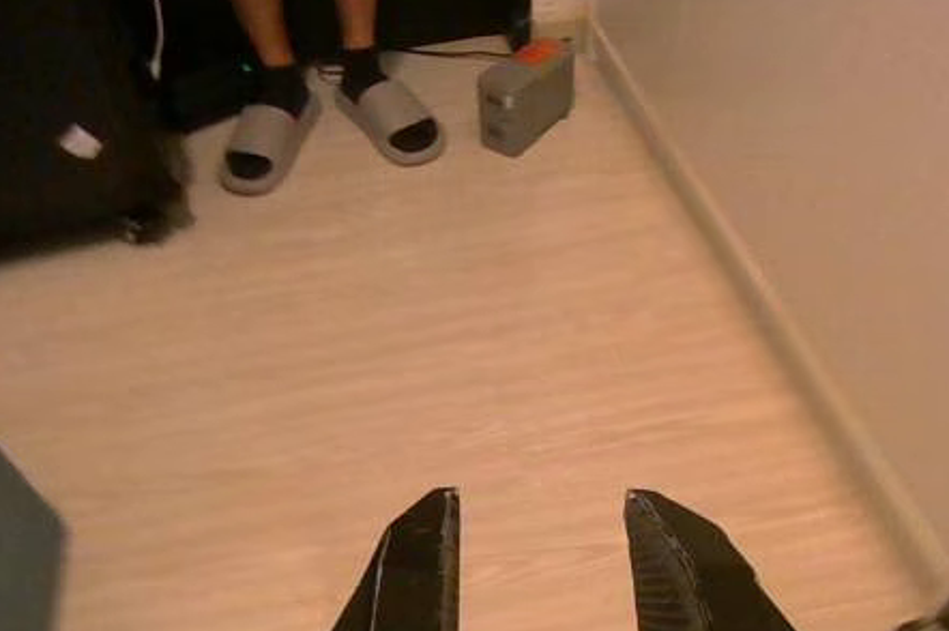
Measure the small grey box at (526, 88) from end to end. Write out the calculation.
Actual size ≈ 15.0 cm
Edges: (526, 48), (526, 149)
Size in the image = 149 − 48 = 101 px
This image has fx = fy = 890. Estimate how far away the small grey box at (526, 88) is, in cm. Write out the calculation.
Distance from the camera = focal length × actual size ÷ size in the image = 890 × 15.0 ÷ 101 = 132.2 cm
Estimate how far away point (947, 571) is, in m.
0.83
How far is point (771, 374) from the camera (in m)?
1.09
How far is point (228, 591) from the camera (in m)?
0.94
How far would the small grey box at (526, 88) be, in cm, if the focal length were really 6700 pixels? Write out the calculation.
Distance from the camera = focal length × actual size ÷ size in the image = 6700 × 15.0 ÷ 101 = 995.0 cm
